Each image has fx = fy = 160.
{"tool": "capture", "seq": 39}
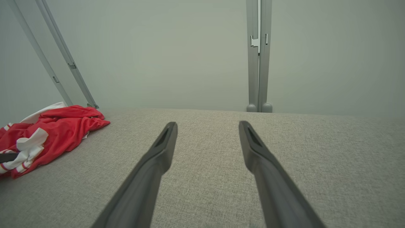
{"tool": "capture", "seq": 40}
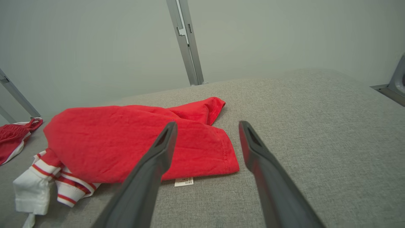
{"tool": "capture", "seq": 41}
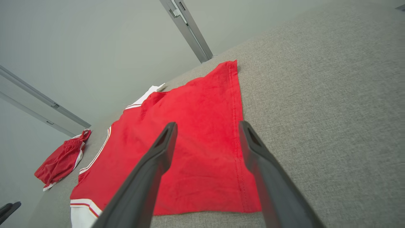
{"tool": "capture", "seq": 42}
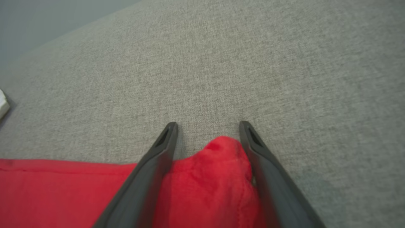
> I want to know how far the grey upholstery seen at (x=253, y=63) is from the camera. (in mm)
Depth: 108 mm.
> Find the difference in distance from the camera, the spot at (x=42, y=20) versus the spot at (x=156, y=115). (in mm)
The spot at (x=42, y=20) is farther by 331 mm.
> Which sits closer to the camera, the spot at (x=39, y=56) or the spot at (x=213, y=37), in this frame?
The spot at (x=213, y=37), I think.
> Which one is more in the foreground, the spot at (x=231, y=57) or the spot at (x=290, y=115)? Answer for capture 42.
The spot at (x=290, y=115) is in front.
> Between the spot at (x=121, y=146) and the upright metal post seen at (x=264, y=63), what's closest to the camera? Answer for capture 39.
The spot at (x=121, y=146), it seems.
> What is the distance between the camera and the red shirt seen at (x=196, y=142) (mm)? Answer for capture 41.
The depth is 242 mm.
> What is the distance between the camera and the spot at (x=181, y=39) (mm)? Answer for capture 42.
136 mm or so.
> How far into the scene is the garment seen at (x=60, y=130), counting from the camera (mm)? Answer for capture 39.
It's about 316 mm away.
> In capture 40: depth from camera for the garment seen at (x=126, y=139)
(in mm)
Estimated at 212 mm.
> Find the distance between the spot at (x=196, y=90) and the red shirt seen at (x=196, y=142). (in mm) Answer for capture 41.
About 123 mm, straight-line.
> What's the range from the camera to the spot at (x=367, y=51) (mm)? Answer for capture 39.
434 mm or so.
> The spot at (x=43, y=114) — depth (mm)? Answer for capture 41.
Its depth is about 871 mm.
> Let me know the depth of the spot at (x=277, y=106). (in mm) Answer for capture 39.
615 mm or so.
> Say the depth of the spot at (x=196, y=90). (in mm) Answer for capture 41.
Close to 323 mm.
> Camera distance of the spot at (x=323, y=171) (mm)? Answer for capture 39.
Its depth is about 193 mm.
